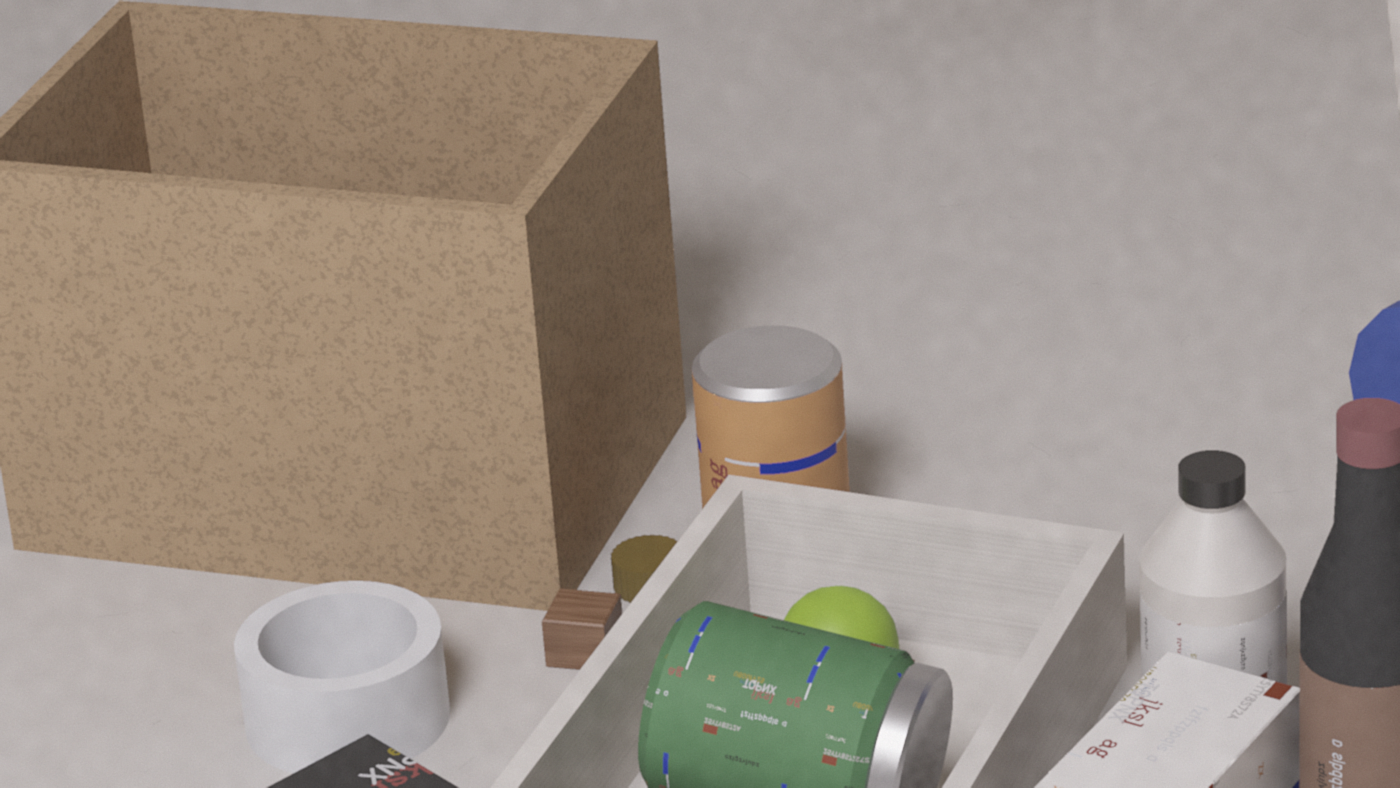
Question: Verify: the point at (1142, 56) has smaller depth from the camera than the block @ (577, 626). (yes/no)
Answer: no

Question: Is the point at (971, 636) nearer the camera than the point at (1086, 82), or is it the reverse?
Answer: the point at (971, 636)

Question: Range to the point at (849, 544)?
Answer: 2.14 m

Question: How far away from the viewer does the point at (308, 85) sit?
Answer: 2.33 m

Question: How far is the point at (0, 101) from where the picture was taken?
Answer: 2.78 m

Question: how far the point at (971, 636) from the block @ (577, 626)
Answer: 0.19 m

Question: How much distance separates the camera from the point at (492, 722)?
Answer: 2.12 m

